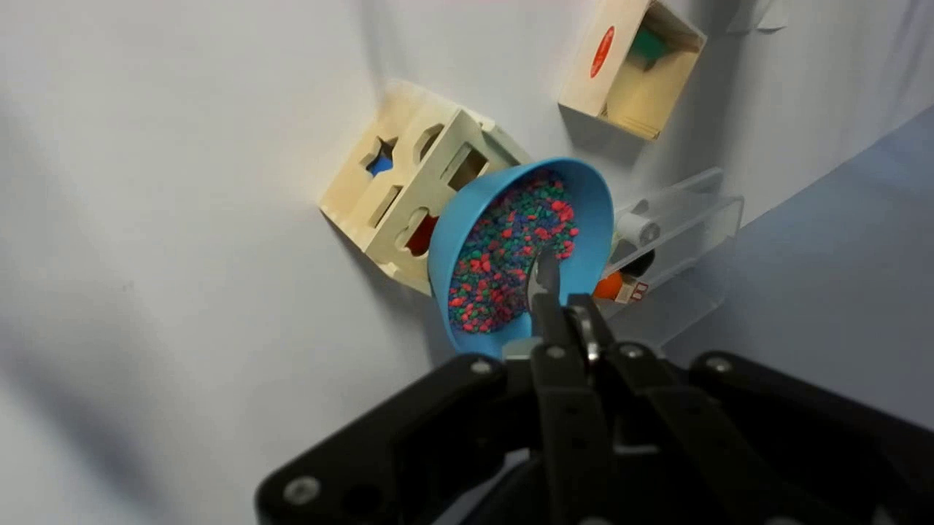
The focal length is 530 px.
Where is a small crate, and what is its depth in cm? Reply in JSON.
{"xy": [400, 146], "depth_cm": 44.7}
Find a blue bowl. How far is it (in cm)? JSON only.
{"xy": [585, 187], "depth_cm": 42.2}
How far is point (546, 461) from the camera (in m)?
0.085
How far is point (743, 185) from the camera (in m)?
0.987
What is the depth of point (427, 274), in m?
0.427
